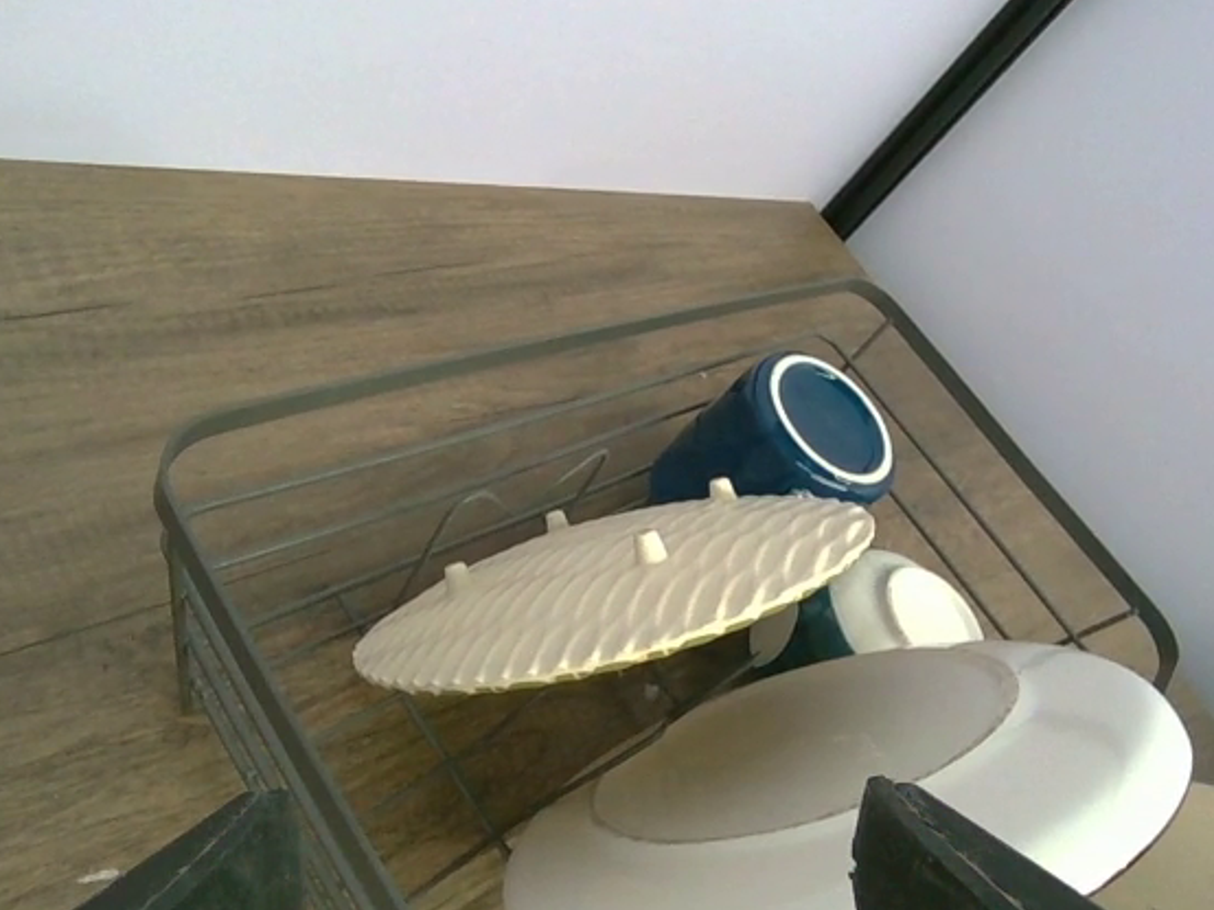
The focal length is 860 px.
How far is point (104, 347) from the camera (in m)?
0.35
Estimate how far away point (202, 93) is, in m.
0.40
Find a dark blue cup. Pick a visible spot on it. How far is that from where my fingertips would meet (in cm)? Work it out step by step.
Where the fingertips would meet: at (579, 840), depth ≈ 9.5 cm
Dark blue cup: at (792, 430), depth ≈ 36.5 cm
Ahead = object depth − fingertip depth = 36.5 − 9.5 = 27.0 cm
Right of the fingertips ≈ 9.2 cm
Down from the fingertips ≈ -7.6 cm
Straight-line distance = √(ahead² + right² + down²) = √(27.0² + 9.2² + (-7.6)²) = 29.5 cm
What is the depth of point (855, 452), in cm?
37.7
